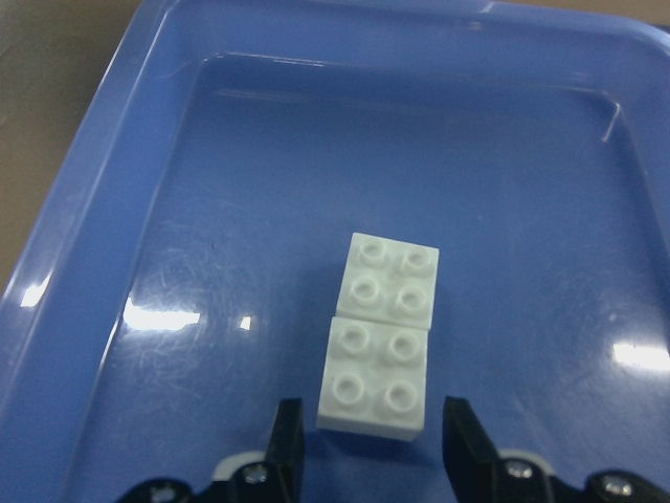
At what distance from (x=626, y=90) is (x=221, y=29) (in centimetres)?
20.7

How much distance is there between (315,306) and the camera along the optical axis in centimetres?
18.4

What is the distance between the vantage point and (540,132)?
239 millimetres

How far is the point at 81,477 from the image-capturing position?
149 millimetres

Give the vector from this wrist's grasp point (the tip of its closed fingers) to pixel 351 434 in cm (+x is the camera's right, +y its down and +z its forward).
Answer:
(-0.7, 0.3, 0.0)

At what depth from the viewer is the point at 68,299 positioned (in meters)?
0.16

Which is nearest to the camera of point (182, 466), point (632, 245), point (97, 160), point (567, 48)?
point (182, 466)

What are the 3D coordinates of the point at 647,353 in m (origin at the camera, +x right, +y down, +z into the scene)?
(0.116, 0.038, 0.182)

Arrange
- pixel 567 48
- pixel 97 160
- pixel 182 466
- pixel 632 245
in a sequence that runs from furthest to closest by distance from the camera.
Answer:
pixel 567 48 > pixel 632 245 > pixel 97 160 > pixel 182 466

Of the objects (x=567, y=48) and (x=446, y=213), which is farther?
(x=567, y=48)

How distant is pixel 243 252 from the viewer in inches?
7.63

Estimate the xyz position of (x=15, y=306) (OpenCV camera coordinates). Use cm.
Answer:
(-9.6, 1.6, 14.4)

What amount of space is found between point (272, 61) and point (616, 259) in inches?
7.40

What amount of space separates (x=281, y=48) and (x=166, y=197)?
10.2 cm

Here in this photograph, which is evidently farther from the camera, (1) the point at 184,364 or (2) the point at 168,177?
(2) the point at 168,177

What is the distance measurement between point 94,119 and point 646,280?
0.23m

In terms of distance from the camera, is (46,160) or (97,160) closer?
(97,160)

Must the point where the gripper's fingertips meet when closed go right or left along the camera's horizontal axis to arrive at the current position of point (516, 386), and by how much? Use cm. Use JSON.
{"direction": "right", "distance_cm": 5.2}

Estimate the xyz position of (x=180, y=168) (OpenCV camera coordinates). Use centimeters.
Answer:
(-6.9, -3.7, 21.4)

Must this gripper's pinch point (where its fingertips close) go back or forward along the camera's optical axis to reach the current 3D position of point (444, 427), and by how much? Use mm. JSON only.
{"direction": "back", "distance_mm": 18}

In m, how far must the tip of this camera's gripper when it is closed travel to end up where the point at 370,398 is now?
0.02

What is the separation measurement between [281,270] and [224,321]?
0.03m

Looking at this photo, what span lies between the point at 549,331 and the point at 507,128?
0.348 ft

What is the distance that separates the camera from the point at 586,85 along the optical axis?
0.836ft

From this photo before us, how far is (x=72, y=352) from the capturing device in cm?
15.8

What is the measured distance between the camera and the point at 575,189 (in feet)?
0.73

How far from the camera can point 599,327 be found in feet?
0.61
